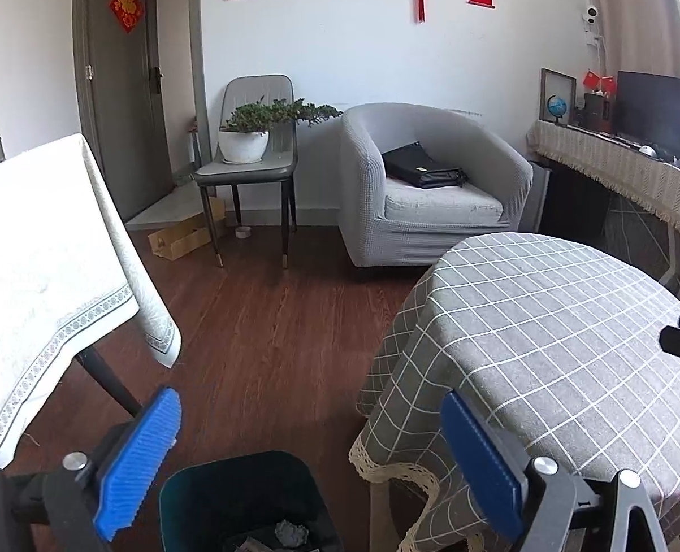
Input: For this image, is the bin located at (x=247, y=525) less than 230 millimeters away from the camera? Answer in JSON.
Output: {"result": false}
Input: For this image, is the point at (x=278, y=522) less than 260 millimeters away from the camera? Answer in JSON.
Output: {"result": false}
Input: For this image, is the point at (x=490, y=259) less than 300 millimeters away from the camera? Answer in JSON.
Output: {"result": false}
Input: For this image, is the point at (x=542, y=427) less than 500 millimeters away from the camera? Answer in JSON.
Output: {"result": true}
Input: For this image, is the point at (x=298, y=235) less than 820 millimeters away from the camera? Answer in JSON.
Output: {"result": false}
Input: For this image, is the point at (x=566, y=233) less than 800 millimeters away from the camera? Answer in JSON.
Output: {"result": false}
